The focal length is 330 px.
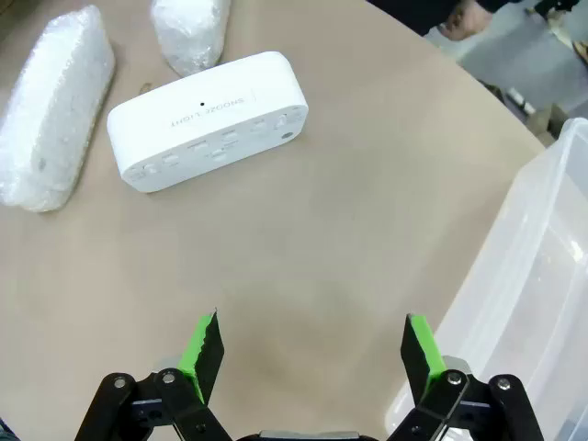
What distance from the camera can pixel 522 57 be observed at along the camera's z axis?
4.864 feet

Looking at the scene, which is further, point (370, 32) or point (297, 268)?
point (370, 32)

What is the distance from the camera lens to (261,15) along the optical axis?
0.293 m

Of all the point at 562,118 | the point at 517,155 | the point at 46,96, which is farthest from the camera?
the point at 562,118

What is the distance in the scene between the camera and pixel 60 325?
225 mm

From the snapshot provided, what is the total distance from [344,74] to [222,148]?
14.5 cm

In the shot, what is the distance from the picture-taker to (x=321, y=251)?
259 millimetres

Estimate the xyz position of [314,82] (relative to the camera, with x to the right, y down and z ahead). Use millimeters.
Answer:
(18, -132, 284)

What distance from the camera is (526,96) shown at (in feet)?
4.679

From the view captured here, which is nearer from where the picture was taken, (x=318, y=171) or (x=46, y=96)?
(x=46, y=96)

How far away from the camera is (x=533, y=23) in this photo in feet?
5.188

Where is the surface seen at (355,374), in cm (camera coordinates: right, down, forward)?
(4.8, 11.6, 24.5)

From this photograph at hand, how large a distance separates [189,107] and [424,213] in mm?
205

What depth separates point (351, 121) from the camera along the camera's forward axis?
28.0 centimetres

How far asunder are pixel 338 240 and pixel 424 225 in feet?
0.258

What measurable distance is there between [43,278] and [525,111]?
6.428ft

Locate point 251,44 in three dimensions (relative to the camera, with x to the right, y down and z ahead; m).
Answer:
(-0.041, -0.175, 0.284)

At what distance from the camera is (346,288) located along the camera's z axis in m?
0.256

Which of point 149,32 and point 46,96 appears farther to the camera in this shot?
point 149,32

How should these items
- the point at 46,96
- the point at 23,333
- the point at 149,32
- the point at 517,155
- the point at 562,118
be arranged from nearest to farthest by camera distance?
the point at 46,96 → the point at 23,333 → the point at 149,32 → the point at 517,155 → the point at 562,118

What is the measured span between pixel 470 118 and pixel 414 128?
74 millimetres

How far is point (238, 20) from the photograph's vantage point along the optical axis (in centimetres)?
28.9

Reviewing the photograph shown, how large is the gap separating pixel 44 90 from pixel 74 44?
0.044 m
